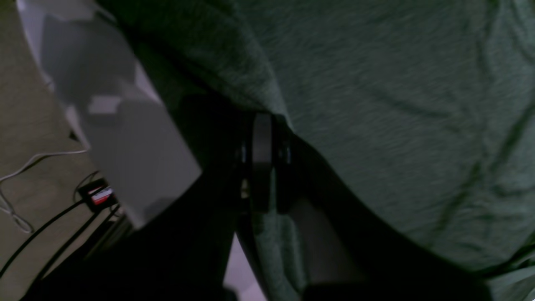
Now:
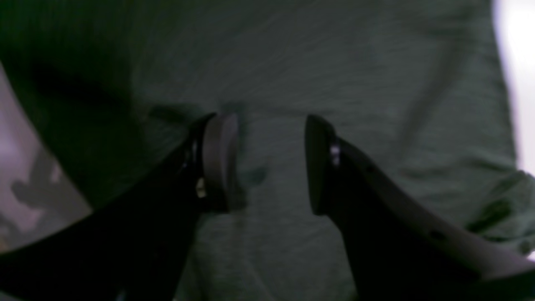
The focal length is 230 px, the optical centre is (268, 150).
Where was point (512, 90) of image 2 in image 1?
out of view
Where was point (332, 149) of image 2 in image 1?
on the gripper
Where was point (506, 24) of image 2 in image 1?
out of view
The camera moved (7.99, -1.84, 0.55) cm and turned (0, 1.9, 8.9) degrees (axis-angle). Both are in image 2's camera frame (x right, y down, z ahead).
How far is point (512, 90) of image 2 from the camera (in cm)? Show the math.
Match in image 1: out of view, so can't triangulate
Depth by eye ≈ 22.1 cm
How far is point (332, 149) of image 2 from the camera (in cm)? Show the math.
Match in image 1: it moves with the camera, so can't triangulate
Depth by eye ≈ 8.4 cm
